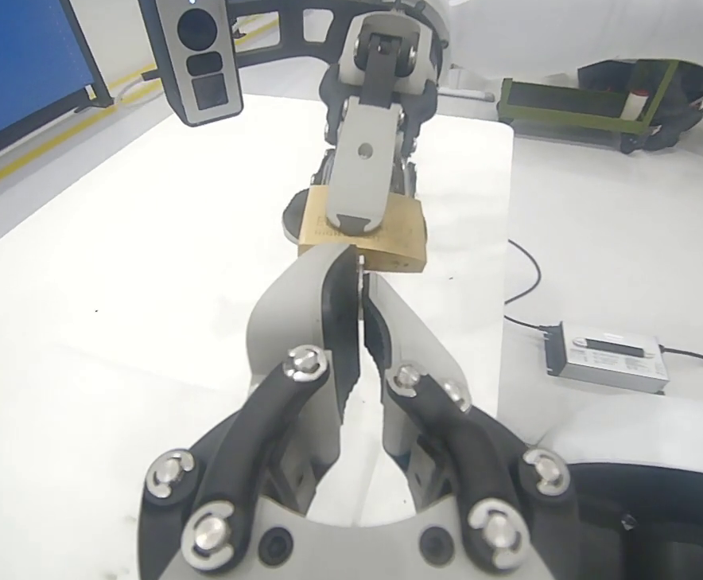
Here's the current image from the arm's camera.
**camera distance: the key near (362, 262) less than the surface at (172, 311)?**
yes

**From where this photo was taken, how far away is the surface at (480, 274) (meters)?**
About 0.390 meters.

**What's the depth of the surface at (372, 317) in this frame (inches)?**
The depth is 4.5 inches.

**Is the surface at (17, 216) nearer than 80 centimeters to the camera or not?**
no

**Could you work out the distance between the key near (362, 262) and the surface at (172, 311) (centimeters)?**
Around 29.6 centimeters.

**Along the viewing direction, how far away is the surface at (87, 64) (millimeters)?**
About 2062 millimeters from the camera.

